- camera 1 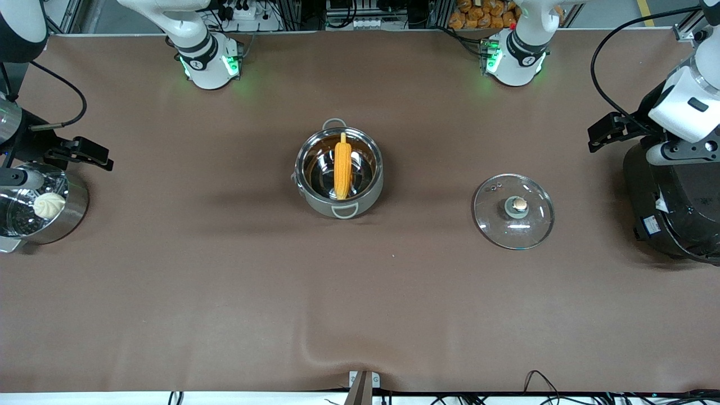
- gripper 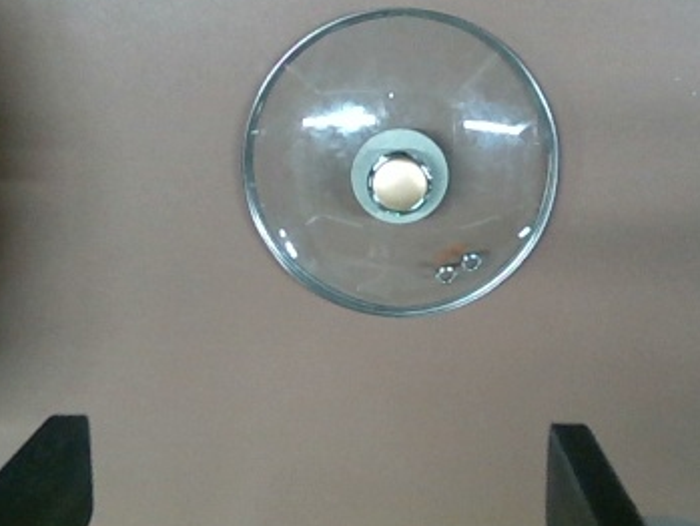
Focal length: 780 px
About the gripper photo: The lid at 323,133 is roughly 24.2 centimeters across.
